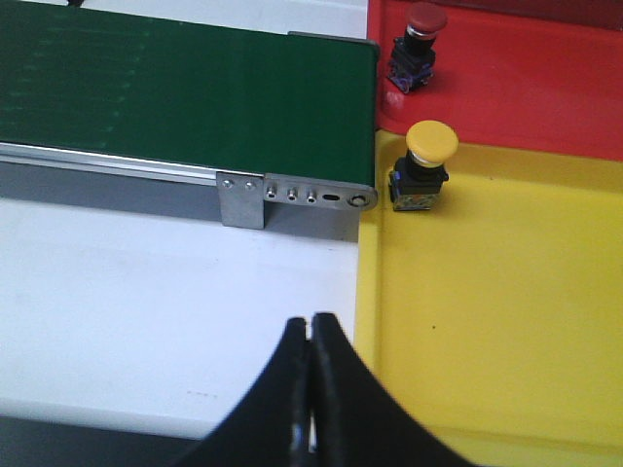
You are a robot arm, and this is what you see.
Q: To pick up the yellow button at 431,143, how wide is it across? No need to be exact.
A: 4 cm
Q: Is it the red tray at 526,87 or the yellow tray at 488,311 that's farther from the camera?
A: the red tray
Q: Estimate the true distance between the yellow button at 431,143 and the yellow tray at 488,311. No need to be exact.
A: 13 cm
Q: Quick check: how far is the red tray at 526,87 from the red button at 425,18? No need to be exact.
A: 14 cm
